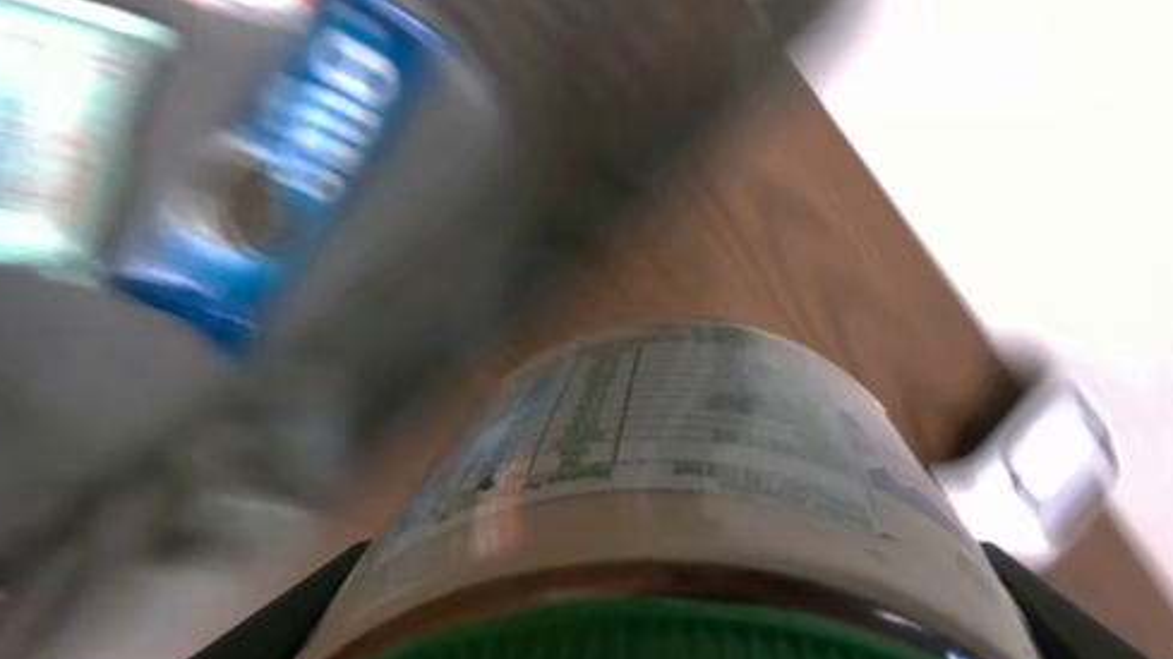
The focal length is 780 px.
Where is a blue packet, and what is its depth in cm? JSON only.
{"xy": [238, 231], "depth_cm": 37.8}
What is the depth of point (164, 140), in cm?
36.9
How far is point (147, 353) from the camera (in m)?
0.357
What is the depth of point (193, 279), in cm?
36.7
